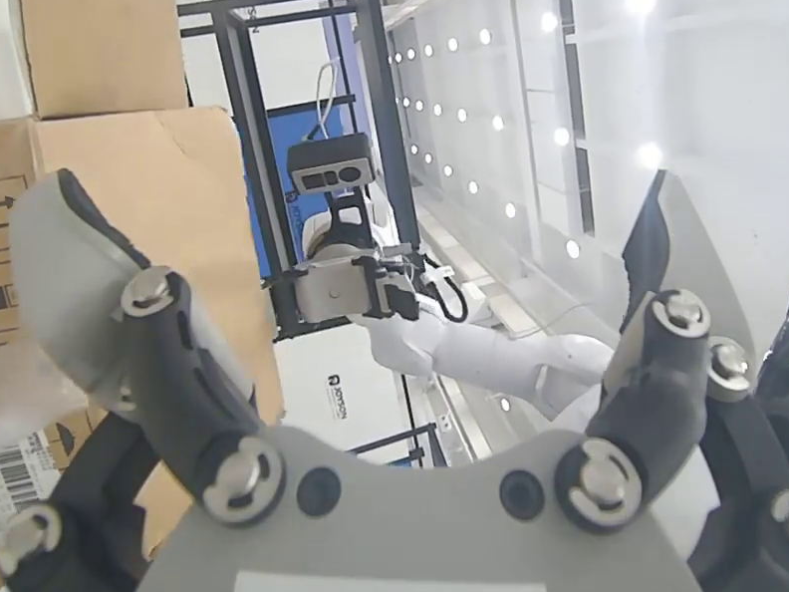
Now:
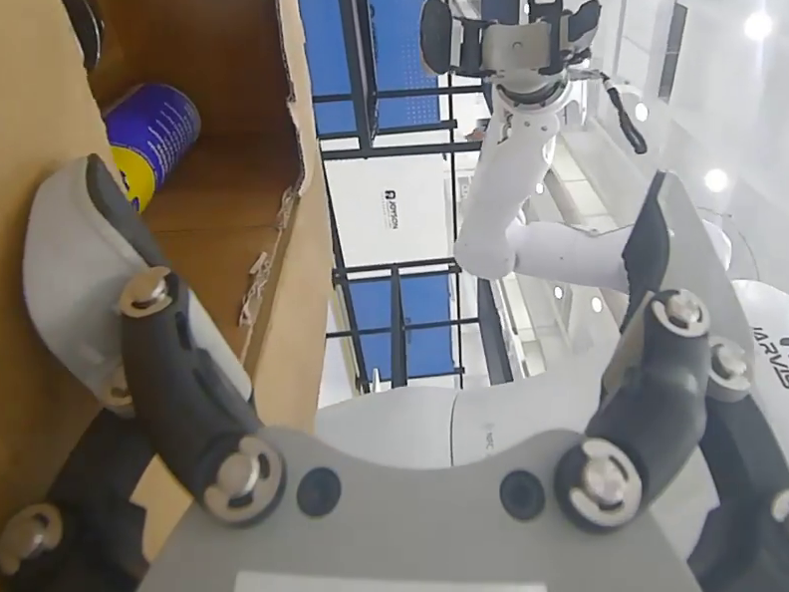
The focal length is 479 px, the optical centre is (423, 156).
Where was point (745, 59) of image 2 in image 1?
[646, 184]
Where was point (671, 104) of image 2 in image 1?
[597, 236]
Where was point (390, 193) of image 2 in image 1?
[333, 379]
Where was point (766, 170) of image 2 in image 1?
hidden
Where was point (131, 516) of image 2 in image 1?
on the gripper
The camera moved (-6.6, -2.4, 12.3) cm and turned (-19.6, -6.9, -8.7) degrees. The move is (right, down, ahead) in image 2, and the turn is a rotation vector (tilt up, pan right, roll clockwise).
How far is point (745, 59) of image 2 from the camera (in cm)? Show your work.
Same point in image 1: (646, 184)
Lens distortion: too large to triangulate
Depth by eye ≈ 437.2 cm
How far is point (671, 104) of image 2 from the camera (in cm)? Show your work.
Same point in image 1: (597, 236)
Lens distortion: small
Without the rotation = (597, 236) rotated by (19.6, 6.9, 8.7) degrees = (662, 102)
Disparity in x = 662 − 671 = -9 px, too small to triangulate
Depth by eye ≈ 520.4 cm
